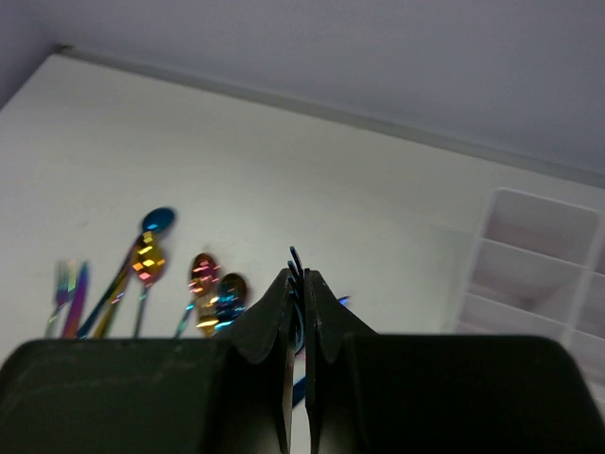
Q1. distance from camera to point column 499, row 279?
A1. Measured from the camera, point column 499, row 279 is 40.4 cm away.

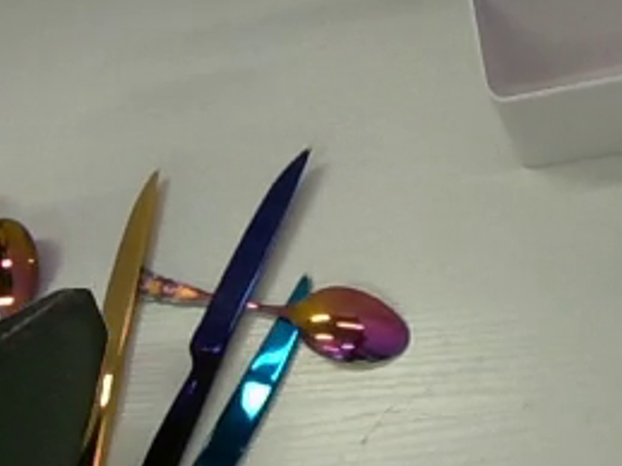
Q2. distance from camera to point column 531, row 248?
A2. Measured from the camera, point column 531, row 248 is 43.5 cm away.

